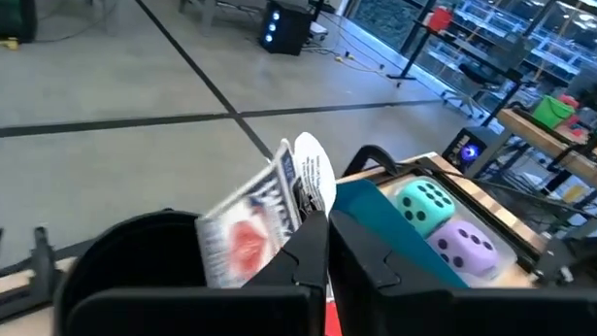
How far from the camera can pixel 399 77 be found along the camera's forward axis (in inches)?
176.72

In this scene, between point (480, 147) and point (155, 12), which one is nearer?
point (480, 147)

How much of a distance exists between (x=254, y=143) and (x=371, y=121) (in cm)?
141.8

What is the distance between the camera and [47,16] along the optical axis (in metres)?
2.449

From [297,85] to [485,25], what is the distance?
2860mm

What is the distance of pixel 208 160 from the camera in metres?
1.849

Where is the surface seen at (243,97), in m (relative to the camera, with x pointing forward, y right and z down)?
(2.568, -0.451, -0.573)

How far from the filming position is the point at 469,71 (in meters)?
4.118

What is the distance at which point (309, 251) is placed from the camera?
7.4 cm

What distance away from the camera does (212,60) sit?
288.6cm

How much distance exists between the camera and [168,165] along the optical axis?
67.18 inches

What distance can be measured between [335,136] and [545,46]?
10.322 ft

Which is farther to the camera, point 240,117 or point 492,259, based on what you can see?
point 240,117

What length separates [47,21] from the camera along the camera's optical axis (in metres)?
2.391

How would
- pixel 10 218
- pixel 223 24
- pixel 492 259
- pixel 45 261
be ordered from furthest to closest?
pixel 223 24, pixel 10 218, pixel 492 259, pixel 45 261

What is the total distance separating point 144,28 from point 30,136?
5.824 ft

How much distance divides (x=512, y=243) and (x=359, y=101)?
2878 millimetres

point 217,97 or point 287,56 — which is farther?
point 287,56

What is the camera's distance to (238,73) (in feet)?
9.422

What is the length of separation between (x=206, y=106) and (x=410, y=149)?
185.5 centimetres

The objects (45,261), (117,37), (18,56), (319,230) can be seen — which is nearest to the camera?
(319,230)

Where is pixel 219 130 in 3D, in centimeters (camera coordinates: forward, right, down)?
(210.9, -52.7, -25.0)

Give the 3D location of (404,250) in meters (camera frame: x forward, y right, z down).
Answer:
(0.488, 0.165, 0.128)
